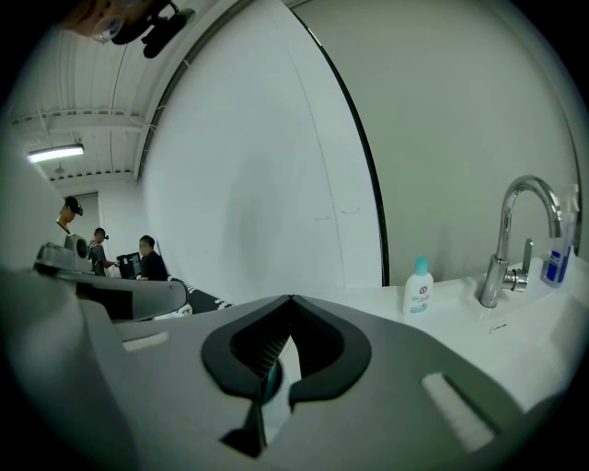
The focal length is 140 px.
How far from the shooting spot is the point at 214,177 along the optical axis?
1.754 feet

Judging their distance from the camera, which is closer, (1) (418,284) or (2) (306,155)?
(1) (418,284)

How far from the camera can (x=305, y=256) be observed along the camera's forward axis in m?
0.393

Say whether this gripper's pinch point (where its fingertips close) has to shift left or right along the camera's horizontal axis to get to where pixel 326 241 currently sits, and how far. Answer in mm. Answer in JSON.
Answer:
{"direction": "right", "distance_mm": 87}

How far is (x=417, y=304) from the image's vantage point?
21.6 centimetres

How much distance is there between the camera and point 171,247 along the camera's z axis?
1078mm

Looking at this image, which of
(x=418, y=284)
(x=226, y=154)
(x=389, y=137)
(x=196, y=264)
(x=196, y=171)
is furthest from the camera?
(x=196, y=264)

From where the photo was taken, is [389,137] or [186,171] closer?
[389,137]

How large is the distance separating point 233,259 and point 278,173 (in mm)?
406

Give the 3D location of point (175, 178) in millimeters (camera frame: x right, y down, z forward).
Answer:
(-883, -399, 793)

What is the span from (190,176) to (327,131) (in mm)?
783

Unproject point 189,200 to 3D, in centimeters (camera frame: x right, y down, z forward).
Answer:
(-63.5, -19.8, 69.9)

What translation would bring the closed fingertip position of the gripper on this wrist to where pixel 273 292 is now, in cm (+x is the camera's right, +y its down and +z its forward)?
(-7.3, 16.2, 37.4)

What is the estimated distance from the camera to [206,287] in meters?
0.787

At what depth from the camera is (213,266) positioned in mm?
673

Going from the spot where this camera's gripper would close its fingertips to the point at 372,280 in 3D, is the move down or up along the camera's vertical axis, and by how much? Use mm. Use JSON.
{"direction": "down", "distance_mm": 66}

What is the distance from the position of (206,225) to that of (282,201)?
48.0 centimetres

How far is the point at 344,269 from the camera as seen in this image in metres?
0.345

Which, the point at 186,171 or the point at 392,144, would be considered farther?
the point at 186,171

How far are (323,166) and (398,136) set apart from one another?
0.217m

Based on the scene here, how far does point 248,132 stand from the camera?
0.407 meters

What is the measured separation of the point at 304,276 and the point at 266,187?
0.296m

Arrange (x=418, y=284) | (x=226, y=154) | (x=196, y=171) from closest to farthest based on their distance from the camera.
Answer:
(x=418, y=284), (x=226, y=154), (x=196, y=171)

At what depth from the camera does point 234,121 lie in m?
0.431

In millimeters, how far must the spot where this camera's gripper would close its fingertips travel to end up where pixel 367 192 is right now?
286

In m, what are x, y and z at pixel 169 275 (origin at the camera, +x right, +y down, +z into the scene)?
(-1.607, 0.542, 1.376)

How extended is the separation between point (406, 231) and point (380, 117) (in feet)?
1.015
